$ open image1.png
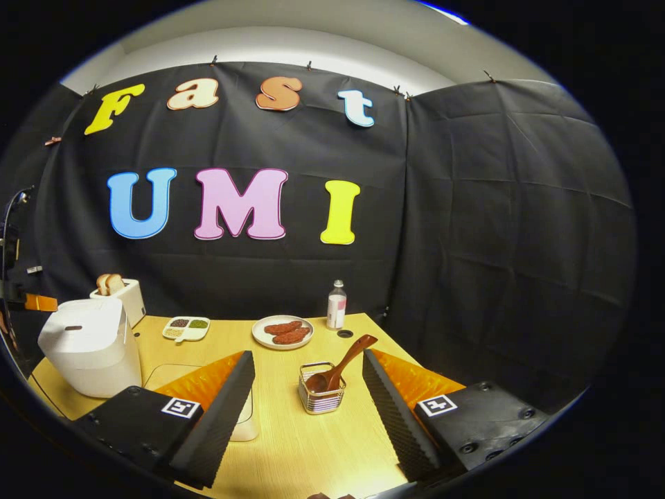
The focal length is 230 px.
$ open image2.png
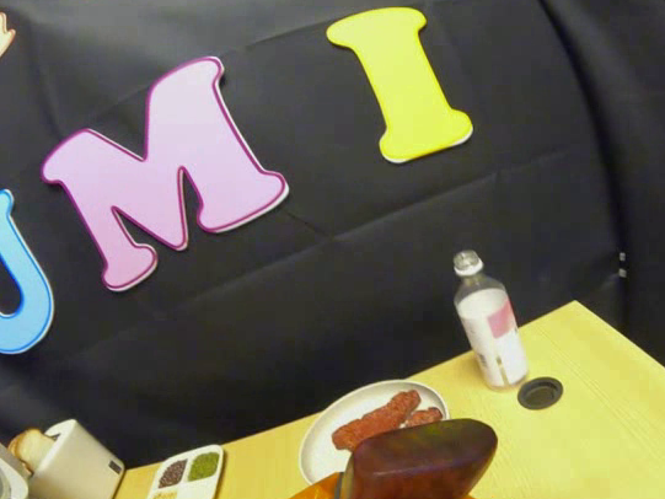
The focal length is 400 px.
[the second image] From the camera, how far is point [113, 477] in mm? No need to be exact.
562
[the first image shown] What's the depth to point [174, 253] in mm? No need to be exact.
701
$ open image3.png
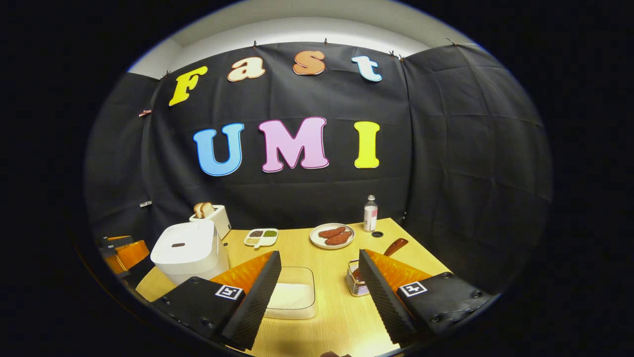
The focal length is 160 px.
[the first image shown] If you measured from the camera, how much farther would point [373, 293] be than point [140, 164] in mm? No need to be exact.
560
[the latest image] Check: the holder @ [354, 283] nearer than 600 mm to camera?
yes
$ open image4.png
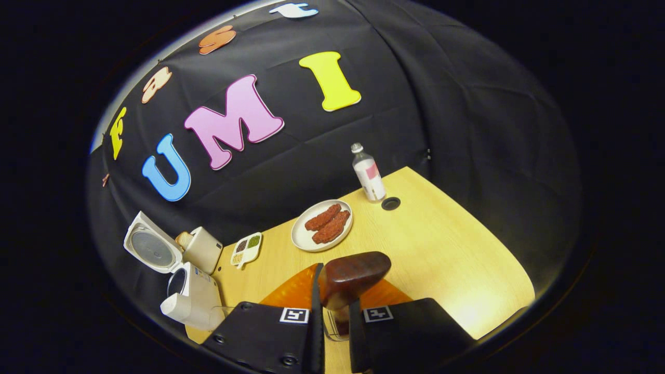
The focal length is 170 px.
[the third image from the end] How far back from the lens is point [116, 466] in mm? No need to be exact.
590
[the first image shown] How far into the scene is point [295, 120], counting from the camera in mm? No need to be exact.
829
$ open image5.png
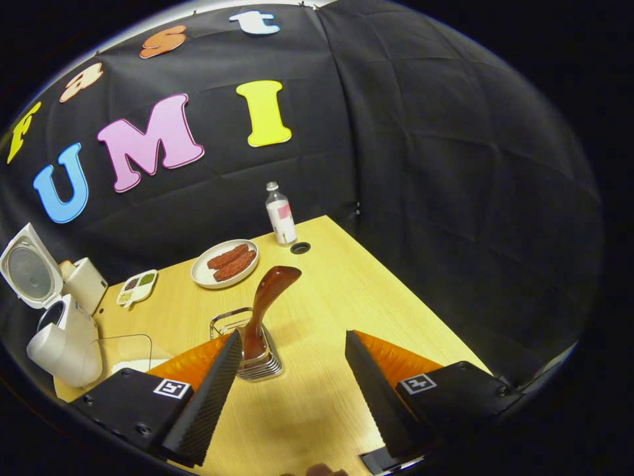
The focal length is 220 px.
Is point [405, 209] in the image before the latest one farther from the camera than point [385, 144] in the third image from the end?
no
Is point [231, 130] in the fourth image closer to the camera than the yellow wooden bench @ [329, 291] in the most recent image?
no
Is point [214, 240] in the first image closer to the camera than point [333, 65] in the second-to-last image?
no
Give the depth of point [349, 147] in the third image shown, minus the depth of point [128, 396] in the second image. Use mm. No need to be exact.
225
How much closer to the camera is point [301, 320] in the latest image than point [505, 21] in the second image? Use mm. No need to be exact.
236
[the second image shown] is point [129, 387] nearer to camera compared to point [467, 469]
no
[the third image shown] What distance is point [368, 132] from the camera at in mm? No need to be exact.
882
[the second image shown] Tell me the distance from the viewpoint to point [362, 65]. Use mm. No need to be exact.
588
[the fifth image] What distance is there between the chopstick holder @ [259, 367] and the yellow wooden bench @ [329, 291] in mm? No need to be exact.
224
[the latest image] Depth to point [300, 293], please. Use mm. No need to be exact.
416
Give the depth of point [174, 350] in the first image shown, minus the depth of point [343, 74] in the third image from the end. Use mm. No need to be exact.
-316
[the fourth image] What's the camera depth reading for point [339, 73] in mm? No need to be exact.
503
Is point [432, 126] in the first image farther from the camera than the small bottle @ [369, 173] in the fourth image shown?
yes
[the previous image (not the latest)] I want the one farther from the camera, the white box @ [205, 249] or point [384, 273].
white box @ [205, 249]
